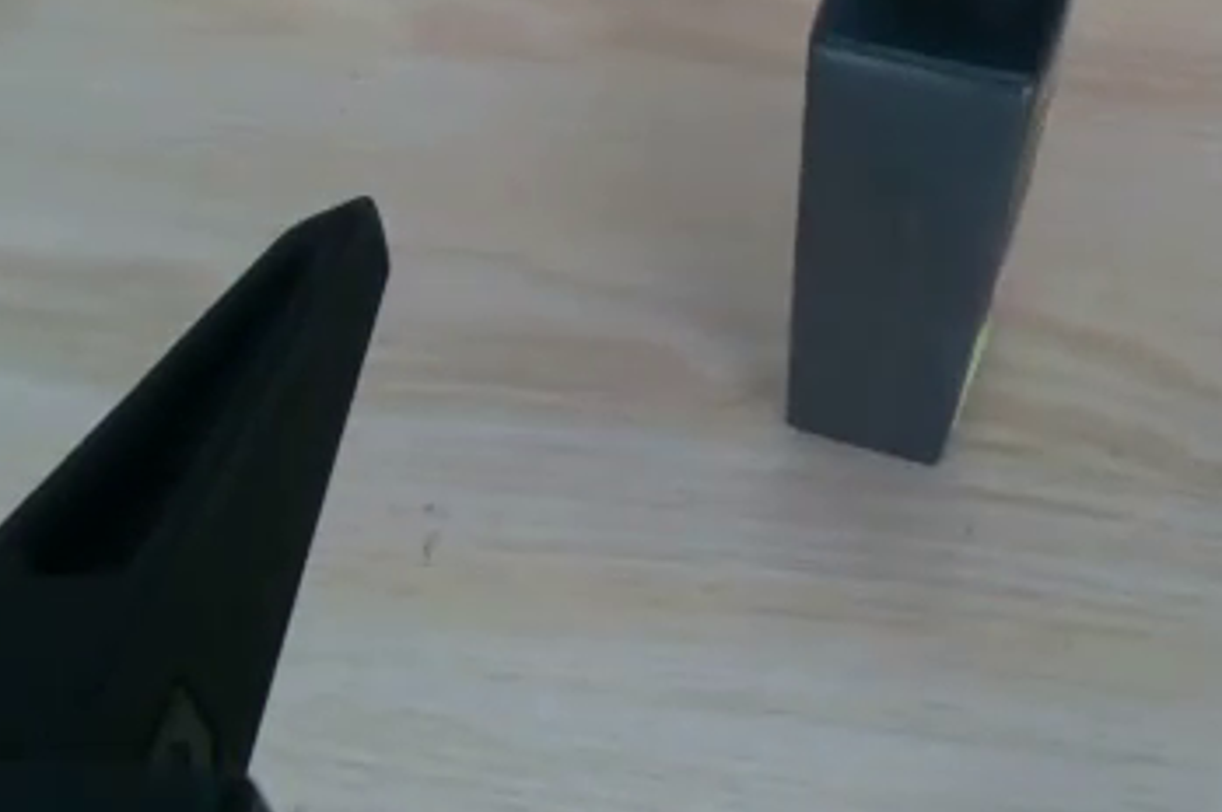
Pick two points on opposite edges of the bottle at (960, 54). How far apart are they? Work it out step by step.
Physical size: about 3.3 cm
Endpoints: (816, 21), (1052, 75)
Size in pixels = sqrt((1052 - 816)^2 + (75 - 21)^2) = 242 px
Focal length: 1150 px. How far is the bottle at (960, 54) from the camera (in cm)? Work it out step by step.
Depth = focal length * physical size / size in pixels = 1150 * 3.3 / 242 = 15.7 cm
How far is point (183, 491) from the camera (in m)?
0.080
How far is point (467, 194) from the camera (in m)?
0.261
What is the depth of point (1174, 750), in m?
0.182
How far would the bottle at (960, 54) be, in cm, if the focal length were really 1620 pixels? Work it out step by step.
Depth = focal length * physical size / size in pixels = 1620 * 3.3 / 242 = 22.1 cm
